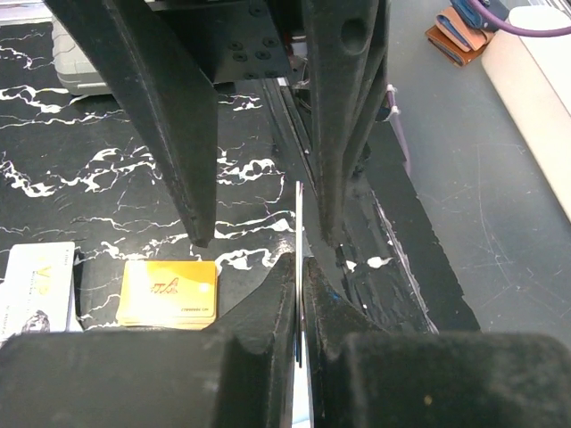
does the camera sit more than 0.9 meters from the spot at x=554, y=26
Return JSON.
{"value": false}
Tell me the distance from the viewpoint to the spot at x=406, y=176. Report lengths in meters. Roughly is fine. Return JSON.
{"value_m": 0.48}
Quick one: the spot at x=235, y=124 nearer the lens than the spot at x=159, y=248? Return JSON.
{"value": false}
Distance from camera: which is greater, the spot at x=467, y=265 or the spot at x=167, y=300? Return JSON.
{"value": "spot at x=467, y=265"}
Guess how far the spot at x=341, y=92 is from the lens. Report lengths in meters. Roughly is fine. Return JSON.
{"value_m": 0.12}
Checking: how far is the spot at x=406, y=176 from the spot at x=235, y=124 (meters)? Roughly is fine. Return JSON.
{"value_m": 0.22}
